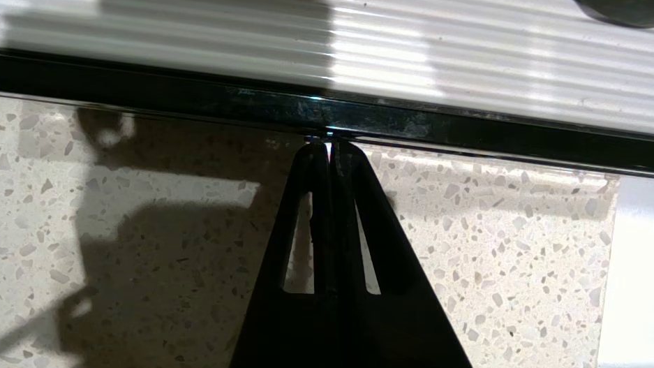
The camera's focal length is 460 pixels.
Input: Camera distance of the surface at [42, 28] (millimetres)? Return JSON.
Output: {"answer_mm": 89}
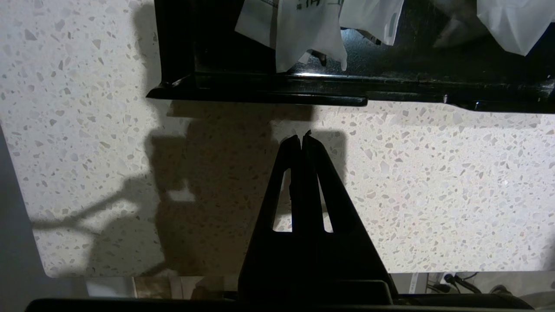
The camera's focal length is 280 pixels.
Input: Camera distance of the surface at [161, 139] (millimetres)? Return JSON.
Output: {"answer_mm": 161}
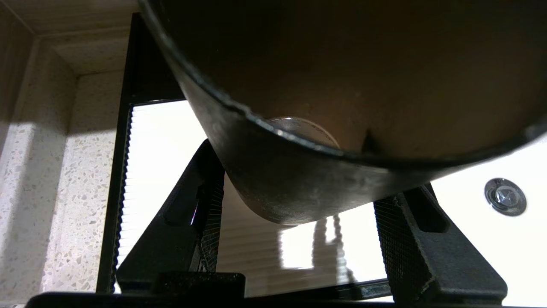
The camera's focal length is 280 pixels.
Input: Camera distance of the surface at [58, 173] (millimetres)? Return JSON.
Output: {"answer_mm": 262}
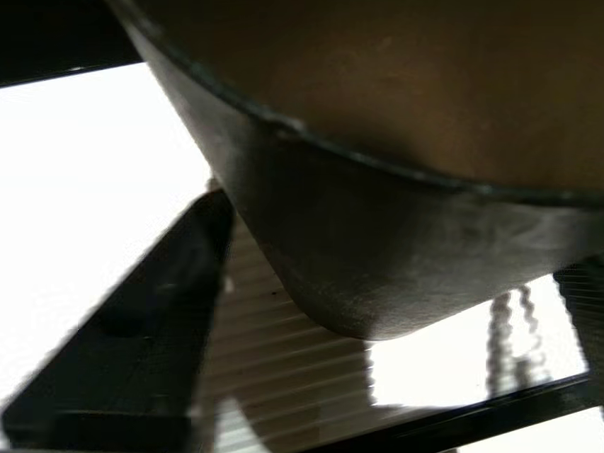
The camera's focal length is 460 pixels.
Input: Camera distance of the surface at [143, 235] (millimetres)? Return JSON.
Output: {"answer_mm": 159}
